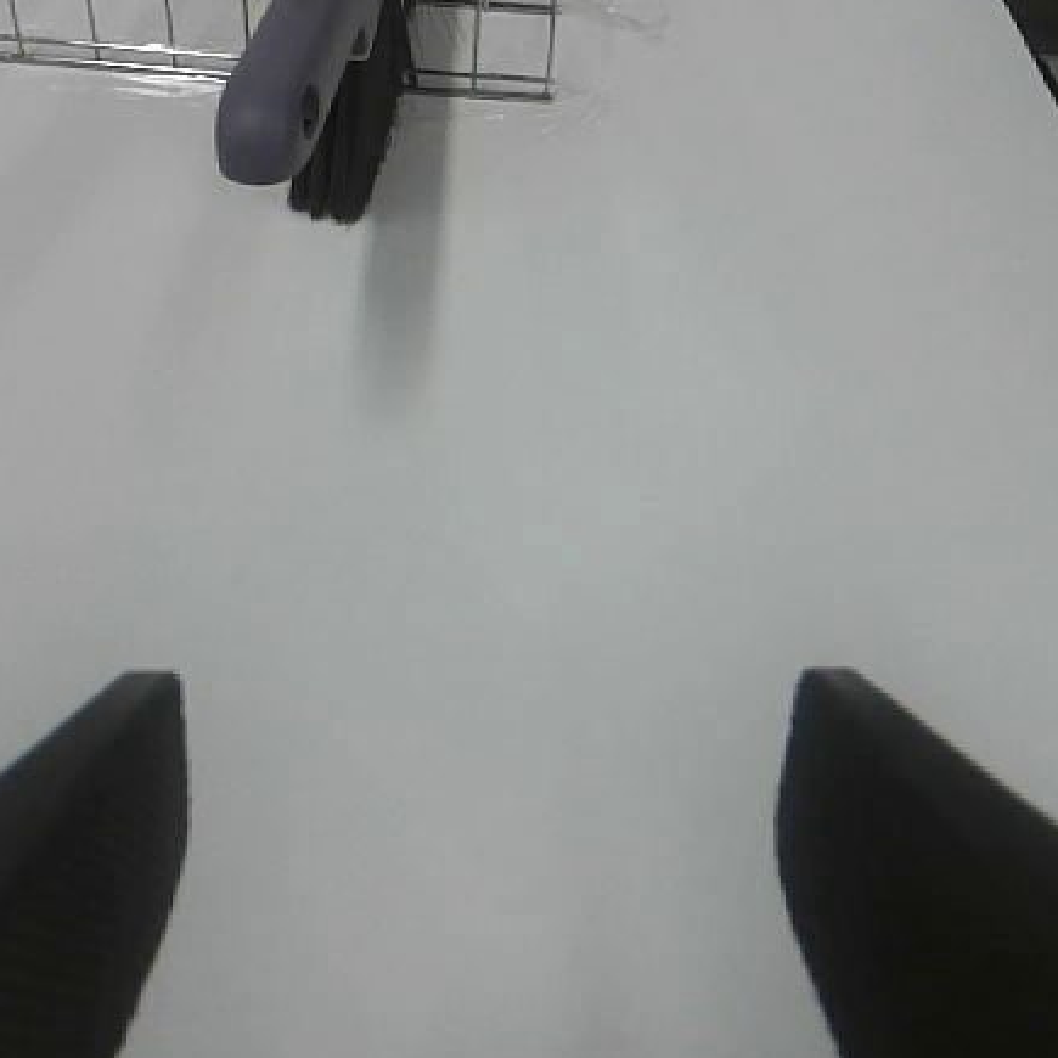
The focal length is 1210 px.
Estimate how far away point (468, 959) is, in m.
0.33
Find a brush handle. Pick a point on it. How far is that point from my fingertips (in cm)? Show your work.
Where the fingertips would meet: at (486, 760), depth ≈ 12.0 cm
Brush handle: at (319, 23), depth ≈ 39.2 cm
Forward = object depth - fingertip depth = 39.2 - 12.0 = 27.2 cm
Right of the fingertips ≈ -5.3 cm
Down from the fingertips ≈ -16.7 cm
Distance = sqrt(forward^2 + right^2 + down^2) = sqrt(27.2^2 + (-5.3)^2 + (-16.7)^2) = 32.4 cm
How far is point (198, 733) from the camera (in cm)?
37.1
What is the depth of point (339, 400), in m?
0.46
